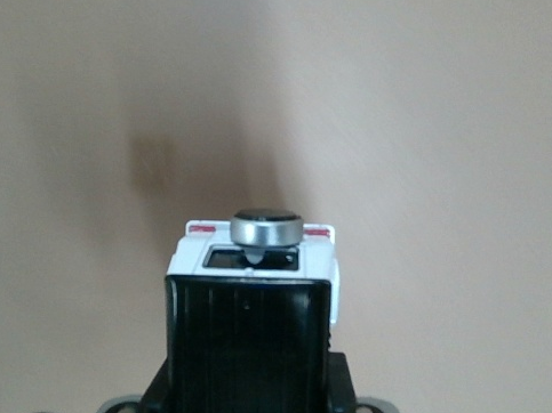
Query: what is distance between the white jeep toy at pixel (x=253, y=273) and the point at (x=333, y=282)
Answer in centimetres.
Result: It's about 2.6 cm.
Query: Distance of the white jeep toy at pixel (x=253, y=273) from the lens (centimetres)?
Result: The white jeep toy at pixel (x=253, y=273) sits about 11.7 cm away.
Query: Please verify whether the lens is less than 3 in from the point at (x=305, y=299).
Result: nope
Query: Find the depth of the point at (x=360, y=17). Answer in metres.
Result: Approximately 0.227 m.
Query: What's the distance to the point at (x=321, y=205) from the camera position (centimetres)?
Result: I'd estimate 24.1 cm.
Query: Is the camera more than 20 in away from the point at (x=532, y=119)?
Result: nope
